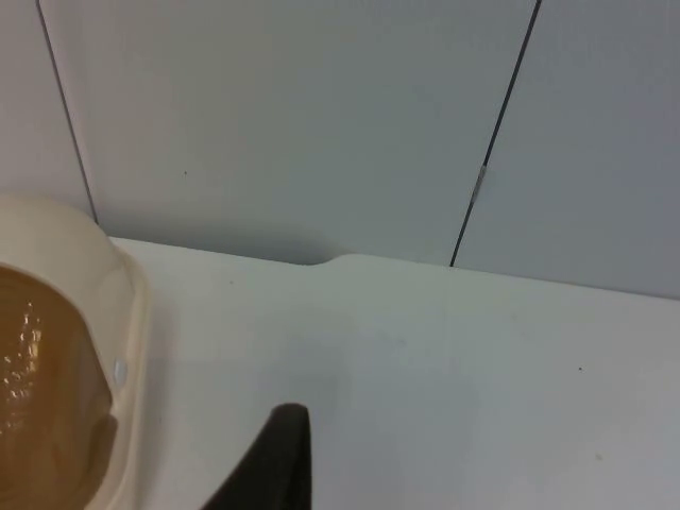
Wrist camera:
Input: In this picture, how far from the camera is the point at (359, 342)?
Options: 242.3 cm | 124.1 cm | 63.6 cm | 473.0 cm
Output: 63.6 cm
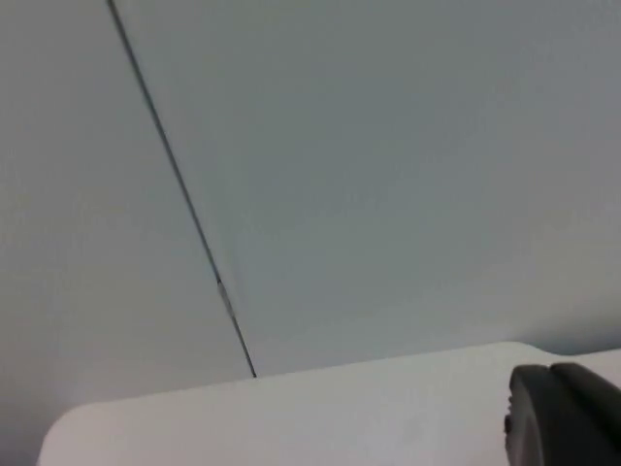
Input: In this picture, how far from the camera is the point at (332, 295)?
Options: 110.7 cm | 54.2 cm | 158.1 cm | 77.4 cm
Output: 54.2 cm
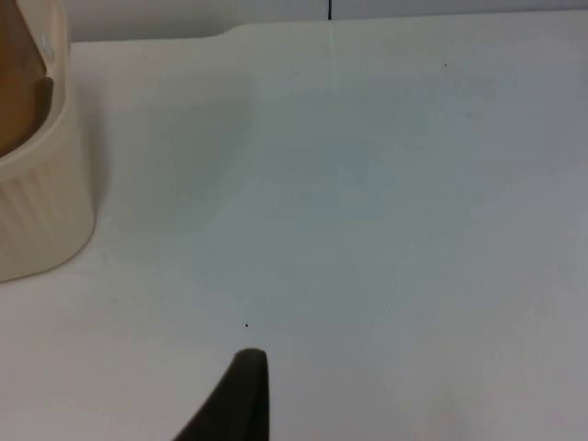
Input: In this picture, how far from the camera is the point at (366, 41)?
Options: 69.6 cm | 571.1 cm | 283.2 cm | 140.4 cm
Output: 69.6 cm
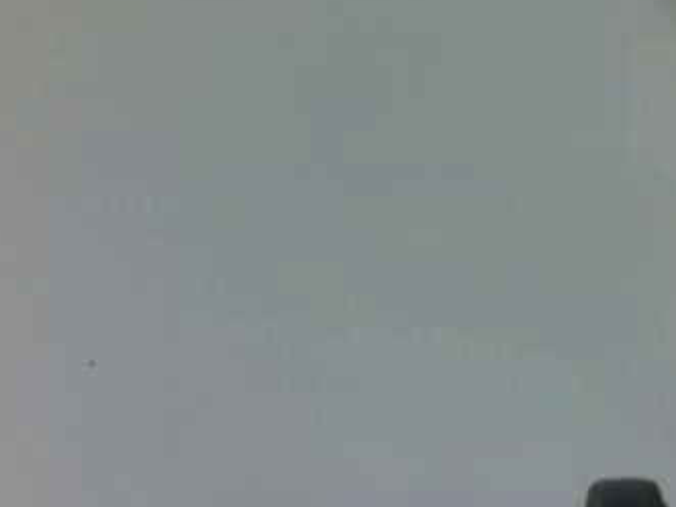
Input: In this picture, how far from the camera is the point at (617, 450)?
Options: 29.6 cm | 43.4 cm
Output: 43.4 cm
